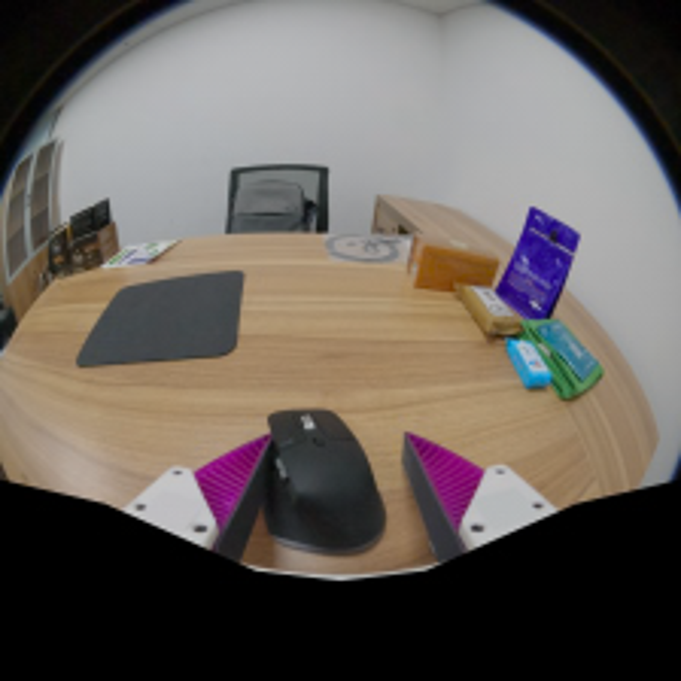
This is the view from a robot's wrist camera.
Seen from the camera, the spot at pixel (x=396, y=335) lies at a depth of 324 millimeters.
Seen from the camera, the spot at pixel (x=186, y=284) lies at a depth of 377 millimeters.
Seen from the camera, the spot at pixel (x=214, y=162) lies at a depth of 1255 millimeters.
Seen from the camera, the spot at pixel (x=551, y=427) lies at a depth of 221 millimeters.
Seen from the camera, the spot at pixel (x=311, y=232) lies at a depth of 994 millimeters.
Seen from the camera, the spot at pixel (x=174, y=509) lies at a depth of 66 millimeters.
